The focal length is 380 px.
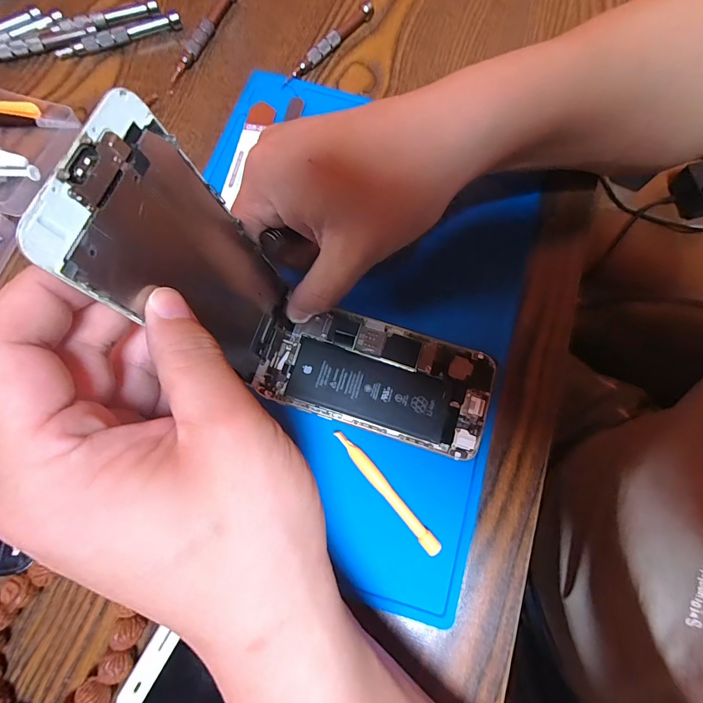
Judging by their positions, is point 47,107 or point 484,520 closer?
point 484,520

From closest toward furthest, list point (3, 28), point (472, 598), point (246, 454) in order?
point (246, 454)
point (472, 598)
point (3, 28)

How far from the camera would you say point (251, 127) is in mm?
272

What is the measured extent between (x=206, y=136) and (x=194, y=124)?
0.014m

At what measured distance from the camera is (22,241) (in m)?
0.101

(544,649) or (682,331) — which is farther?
(682,331)

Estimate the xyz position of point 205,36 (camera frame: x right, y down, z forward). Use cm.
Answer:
(-11.3, -24.5, 29.2)

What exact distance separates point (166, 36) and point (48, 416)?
34.2 centimetres

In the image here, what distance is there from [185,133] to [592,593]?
0.468m

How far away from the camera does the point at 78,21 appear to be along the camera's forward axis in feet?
0.940

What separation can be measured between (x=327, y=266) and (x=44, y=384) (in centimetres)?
12.4

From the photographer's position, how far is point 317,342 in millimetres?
234

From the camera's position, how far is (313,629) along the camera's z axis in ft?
0.378

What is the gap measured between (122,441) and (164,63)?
1.057 feet

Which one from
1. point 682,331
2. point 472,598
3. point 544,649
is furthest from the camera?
point 682,331

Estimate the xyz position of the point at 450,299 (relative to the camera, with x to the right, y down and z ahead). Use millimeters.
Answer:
(65, -34, 247)

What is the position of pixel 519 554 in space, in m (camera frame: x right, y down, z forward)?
(0.094, 0.113, 0.214)

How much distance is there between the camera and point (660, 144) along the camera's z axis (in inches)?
9.01

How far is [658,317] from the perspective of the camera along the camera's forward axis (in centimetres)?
47.5

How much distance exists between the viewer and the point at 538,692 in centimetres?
34.5

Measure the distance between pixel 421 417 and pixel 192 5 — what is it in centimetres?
37.3

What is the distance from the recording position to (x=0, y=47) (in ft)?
0.918

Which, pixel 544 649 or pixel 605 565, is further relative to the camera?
pixel 544 649
